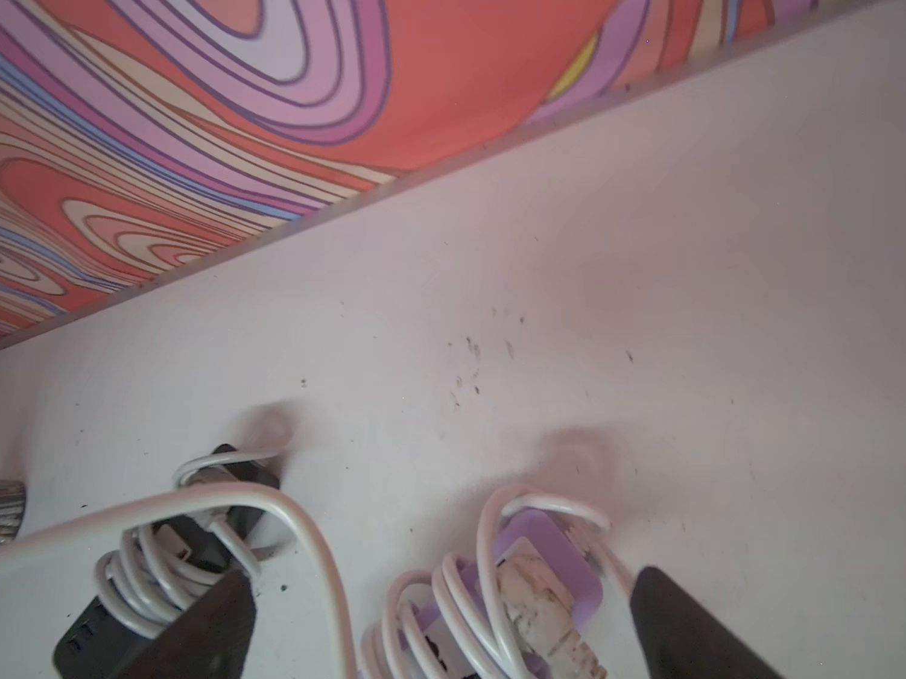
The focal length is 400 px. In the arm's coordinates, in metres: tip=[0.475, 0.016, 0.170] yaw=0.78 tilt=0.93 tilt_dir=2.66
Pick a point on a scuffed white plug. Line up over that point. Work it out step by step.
Scuffed white plug: pixel (534, 594)
Where the gripper would land: (521, 574)
Offset right in the picture ≈ 0.006 m
Offset up in the picture ≈ -0.006 m
Picture right, in the arm's axes = (cos(yaw), sin(yaw)) = (cos(0.78), sin(0.78)) = (0.711, 0.703)
Picture up, in the arm's axes = (-sin(yaw), cos(yaw)) = (-0.703, 0.711)
Move = offset right × picture right + offset up × picture up = 0.006 × (0.711, 0.703) + (-0.006) × (-0.703, 0.711) = (0.008, 0.000) m
New position = tip + move = (0.475, 0.016) + (0.008, 0.000) = (0.483, 0.016) m
Distance to move = √(0.008² + 0.000²) = 0.008 m
Lined up to begin with (within 0.02 m)? 0.008 < 0.02, so yes
